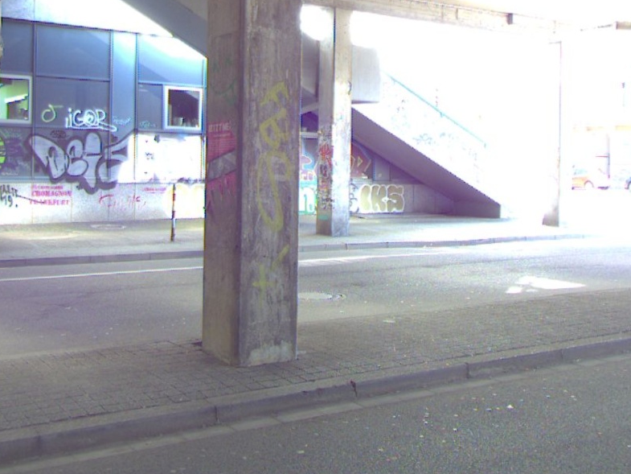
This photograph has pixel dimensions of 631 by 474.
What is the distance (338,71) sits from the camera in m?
15.9

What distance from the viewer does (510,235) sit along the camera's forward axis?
685 inches

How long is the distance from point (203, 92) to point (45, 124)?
11689 millimetres

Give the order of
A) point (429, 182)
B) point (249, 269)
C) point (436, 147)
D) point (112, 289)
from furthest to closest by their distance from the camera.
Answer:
point (429, 182)
point (436, 147)
point (112, 289)
point (249, 269)

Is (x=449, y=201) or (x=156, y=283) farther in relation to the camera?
(x=449, y=201)

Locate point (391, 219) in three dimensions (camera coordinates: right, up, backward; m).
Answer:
(1.71, 0.41, -18.60)

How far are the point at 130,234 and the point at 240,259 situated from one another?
9351 millimetres

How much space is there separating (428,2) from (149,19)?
612 cm

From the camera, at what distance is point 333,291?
8887 mm

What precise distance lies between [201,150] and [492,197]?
56.2ft

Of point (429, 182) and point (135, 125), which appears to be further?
point (429, 182)

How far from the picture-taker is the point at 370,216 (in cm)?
1903

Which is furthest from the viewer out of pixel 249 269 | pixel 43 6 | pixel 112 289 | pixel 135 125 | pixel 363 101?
pixel 363 101

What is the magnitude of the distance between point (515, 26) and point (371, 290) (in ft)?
39.6

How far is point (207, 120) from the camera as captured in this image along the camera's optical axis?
17.8 ft

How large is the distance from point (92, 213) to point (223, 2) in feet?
40.8

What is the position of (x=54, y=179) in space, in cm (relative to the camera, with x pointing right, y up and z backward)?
(-554, 115, -1625)

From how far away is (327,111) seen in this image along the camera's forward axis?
15.9 meters

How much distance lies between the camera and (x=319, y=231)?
1567cm

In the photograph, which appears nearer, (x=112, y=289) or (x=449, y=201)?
(x=112, y=289)

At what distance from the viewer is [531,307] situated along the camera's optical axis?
25.2ft

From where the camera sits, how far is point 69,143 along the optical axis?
16.3 m

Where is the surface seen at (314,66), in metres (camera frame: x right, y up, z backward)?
(-0.03, 3.39, -16.16)
